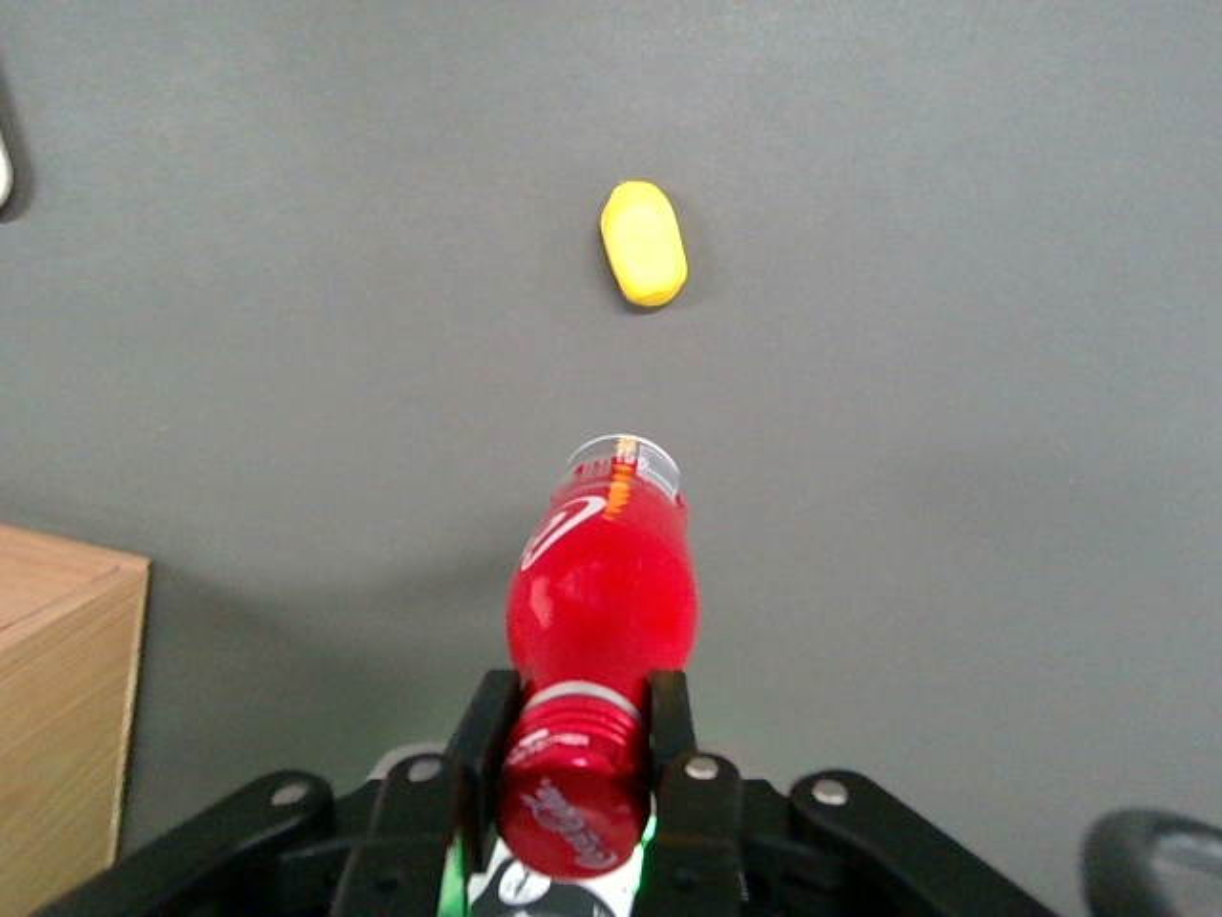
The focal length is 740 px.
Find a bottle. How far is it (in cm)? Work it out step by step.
Position in the image: (600, 616)
Opposite edges: (510, 653), (684, 661)
Apparent size = sqrt((684 - 510)^2 + (661 - 653)^2) = 174 px
Physical size: about 4.0 cm
Depth = focal length * physical size / apparent size = 740 * 4.0 / 174 = 17.0 cm
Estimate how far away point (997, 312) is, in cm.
53.3
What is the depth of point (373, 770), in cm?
62.7
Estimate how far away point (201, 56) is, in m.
0.489
